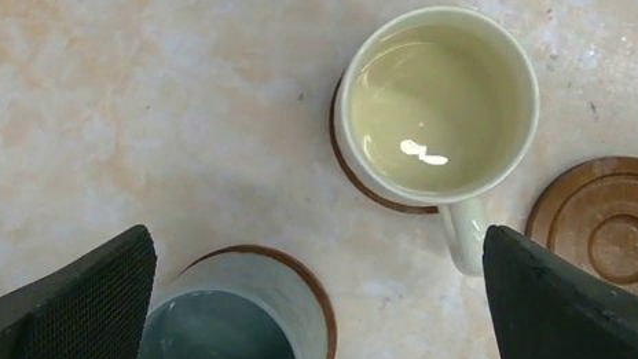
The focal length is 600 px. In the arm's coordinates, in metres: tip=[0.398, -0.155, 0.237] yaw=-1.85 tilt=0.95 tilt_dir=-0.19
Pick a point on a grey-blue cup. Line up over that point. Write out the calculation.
Grey-blue cup: at (233, 354)
Where the gripper would land: (361, 224)
Gap right in the image ~ -0.075 m
Gap up in the image ~ -0.078 m
Image right, in the arm's axes = (cos(yaw), sin(yaw)) = (cos(-1.85), sin(-1.85)) = (-0.276, -0.961)
Image up, in the arm's axes = (-sin(yaw), cos(yaw)) = (0.961, -0.276)
Move = gap right * image right + gap up * image up = -0.075 * (-0.276, -0.961) + (-0.078) * (0.961, -0.276) = (-0.054, 0.094) m
Goal = tip + move = (0.398, -0.155) + (-0.054, 0.094) = (0.344, -0.061) m
Length of the move = sqrt((-0.054)**2 + 0.094**2) = 0.108 m
Lined up to begin with (within 0.02 m)? 0.108 >= 0.02, so no
